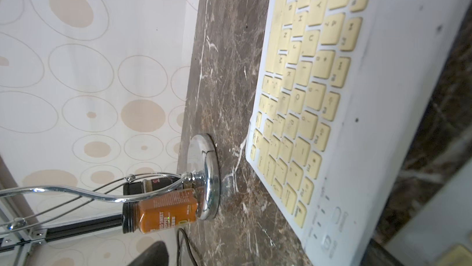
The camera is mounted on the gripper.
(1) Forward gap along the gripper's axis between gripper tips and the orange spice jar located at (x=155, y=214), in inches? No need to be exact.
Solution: 6 in more.
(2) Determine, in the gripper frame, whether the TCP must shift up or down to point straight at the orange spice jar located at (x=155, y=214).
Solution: It's down.
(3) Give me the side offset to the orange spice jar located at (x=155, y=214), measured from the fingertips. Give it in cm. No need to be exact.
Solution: 17 cm to the left, more or less.
